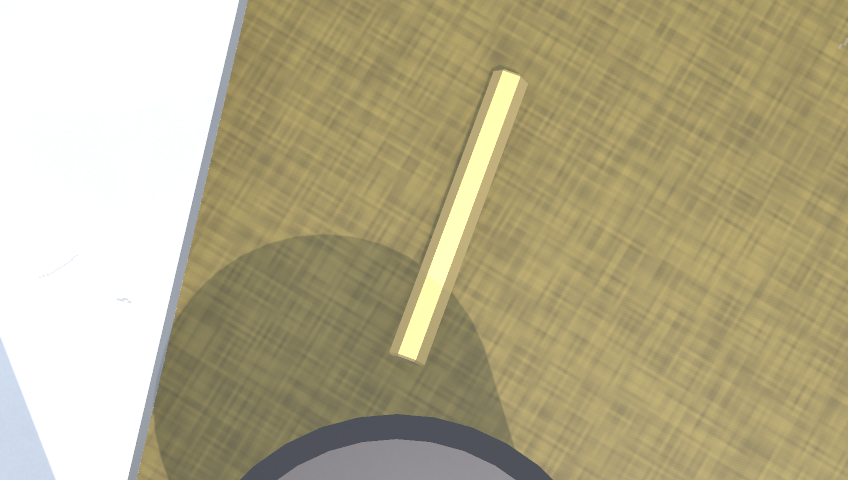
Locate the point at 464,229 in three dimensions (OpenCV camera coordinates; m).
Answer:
(0.008, -0.002, 0.433)

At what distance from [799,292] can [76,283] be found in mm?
149

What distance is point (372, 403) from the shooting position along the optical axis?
0.433m

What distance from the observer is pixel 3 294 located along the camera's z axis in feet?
1.388

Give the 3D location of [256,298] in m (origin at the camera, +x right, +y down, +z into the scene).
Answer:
(-0.035, 0.012, 0.437)

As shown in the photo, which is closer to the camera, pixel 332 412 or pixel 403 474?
pixel 403 474

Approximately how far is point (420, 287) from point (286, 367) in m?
0.032

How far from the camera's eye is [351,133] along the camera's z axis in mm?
443

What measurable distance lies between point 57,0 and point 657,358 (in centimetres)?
14.4

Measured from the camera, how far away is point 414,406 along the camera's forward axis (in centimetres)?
43.3

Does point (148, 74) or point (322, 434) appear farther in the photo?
point (148, 74)

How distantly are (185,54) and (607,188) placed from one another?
0.301 ft

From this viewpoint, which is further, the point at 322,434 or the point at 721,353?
the point at 721,353

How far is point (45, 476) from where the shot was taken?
1.369 ft

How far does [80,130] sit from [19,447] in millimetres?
65

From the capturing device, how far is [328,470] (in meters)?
0.309

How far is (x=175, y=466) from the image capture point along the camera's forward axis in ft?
1.413

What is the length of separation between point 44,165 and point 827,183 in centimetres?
16.2

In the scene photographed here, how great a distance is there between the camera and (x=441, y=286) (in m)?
0.431

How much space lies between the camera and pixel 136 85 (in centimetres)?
43.0

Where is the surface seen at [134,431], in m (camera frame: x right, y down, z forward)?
(-0.058, 0.038, 0.419)
